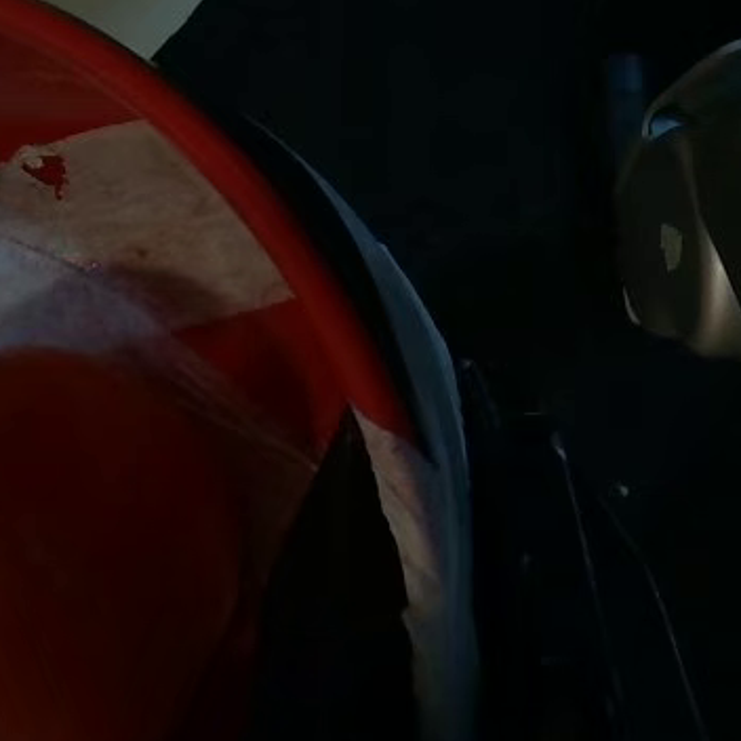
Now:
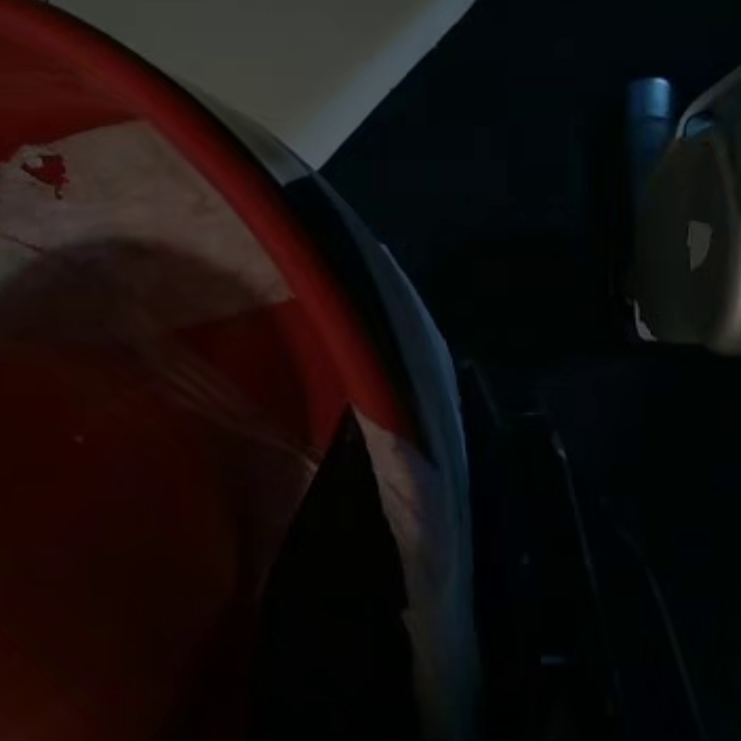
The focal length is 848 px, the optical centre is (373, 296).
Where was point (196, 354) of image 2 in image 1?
moved
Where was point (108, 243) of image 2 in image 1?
moved
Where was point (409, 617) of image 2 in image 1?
on the gripper
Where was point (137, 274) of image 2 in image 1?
moved
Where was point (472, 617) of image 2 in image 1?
on the gripper
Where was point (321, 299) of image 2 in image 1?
on the gripper
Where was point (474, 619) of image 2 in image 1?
on the gripper
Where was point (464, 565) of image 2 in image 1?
on the gripper
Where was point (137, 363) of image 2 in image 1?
moved
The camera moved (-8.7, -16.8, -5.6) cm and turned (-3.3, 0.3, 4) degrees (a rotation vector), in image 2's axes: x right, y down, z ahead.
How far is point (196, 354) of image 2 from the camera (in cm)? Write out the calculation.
In image 1: it moved, so can't triangulate
Estimated depth ~ 13.5 cm
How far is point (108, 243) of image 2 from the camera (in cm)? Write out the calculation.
In image 1: it moved, so can't triangulate
Estimated depth ~ 13.4 cm
